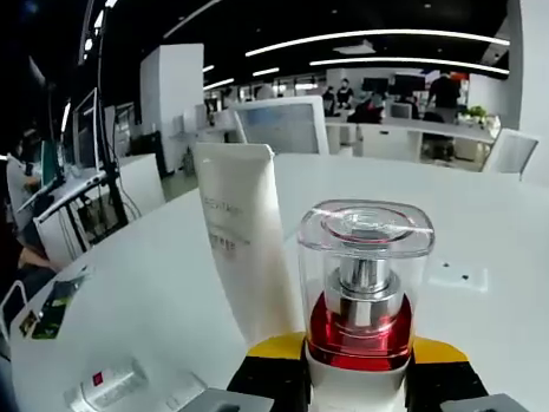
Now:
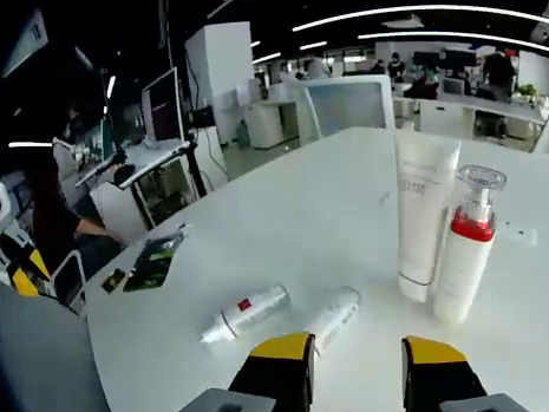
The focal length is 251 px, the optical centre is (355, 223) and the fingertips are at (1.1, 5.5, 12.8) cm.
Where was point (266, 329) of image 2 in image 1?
[125, 409]
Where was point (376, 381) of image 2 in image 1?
out of view
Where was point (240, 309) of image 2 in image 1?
[94, 384]
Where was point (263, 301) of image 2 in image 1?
[114, 378]
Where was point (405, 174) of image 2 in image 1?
[212, 222]
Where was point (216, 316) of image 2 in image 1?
[77, 389]
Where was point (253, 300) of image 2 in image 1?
[104, 375]
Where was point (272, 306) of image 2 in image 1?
[124, 384]
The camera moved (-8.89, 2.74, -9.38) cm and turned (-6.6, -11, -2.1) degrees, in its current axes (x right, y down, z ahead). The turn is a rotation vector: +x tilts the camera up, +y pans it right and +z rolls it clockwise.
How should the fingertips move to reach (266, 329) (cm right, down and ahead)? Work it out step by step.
Match in image 1: (125, 409)
Lens distortion: too large to triangulate
Depth ≈ 24.9 cm
Right of the camera ≈ -10.0 cm
Down from the camera ≈ 11.9 cm
From the fingertips = (right, down, depth) - fingertips = (-10.0, 11.9, 24.9) - (1.1, 5.5, 12.8) = (-11.1, 6.4, 12.1) cm
Between the fingers? no
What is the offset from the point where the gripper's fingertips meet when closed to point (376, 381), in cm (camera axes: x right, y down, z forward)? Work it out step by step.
Match in image 1: out of view, so can't triangulate
Depth ≈ 19.7 cm
Right of the camera ≈ 1.9 cm
Down from the camera ≈ 14.6 cm
From the fingertips = (right, down, depth) - fingertips = (1.9, 14.6, 19.7) - (1.1, 5.5, 12.8) = (0.8, 9.1, 6.9) cm
Between the fingers? no
